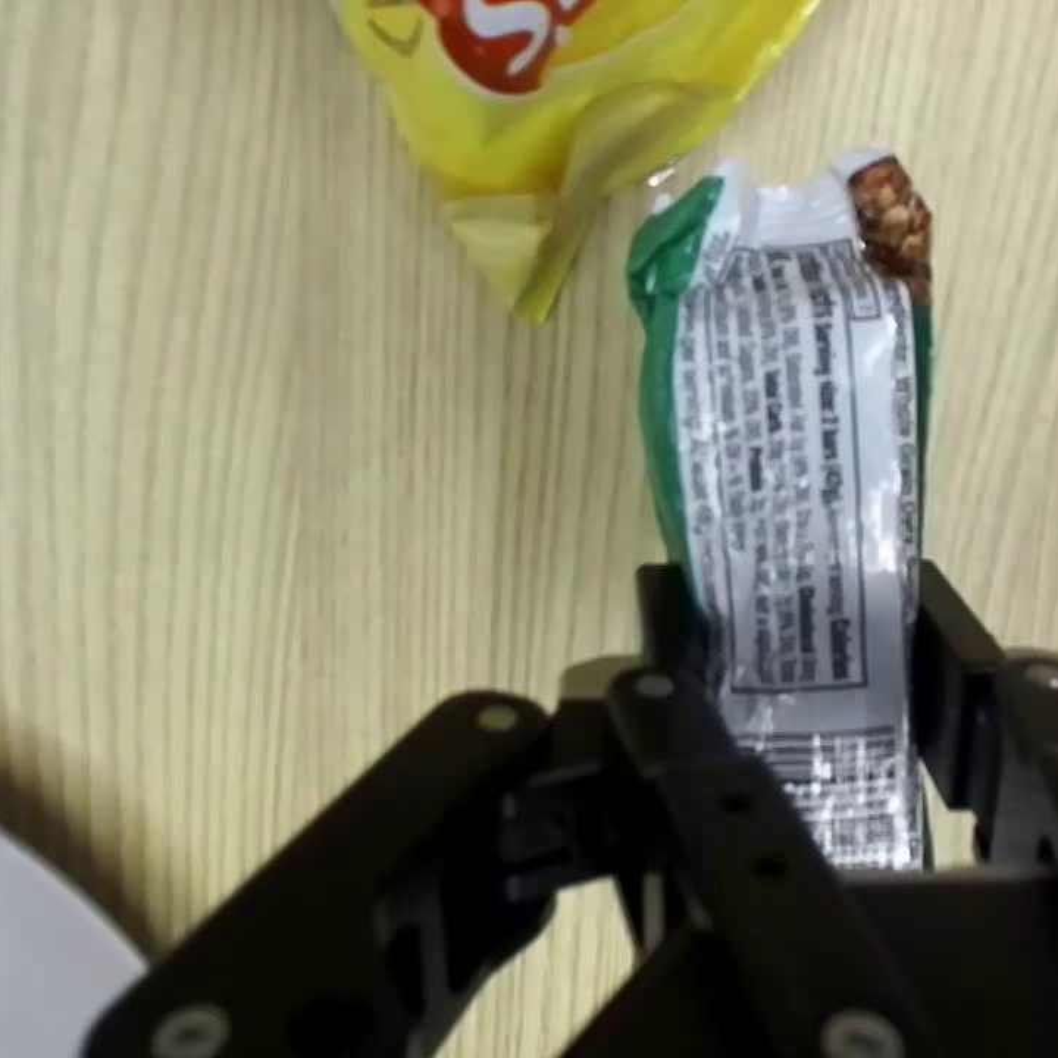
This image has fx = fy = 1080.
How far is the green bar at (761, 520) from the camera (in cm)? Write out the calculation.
Physical span ≈ 3.5 cm
Endpoints: (661, 529), (920, 506)
Span in pixels = √((920 - 661)² + (529 - 506)²) = 260 px
Depth = focal length × physical span / span in pixels = 1080 × 3.5 / 260 = 14.5 cm
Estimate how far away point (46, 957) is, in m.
0.247
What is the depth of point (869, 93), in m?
0.210
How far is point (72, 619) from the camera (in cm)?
22.8
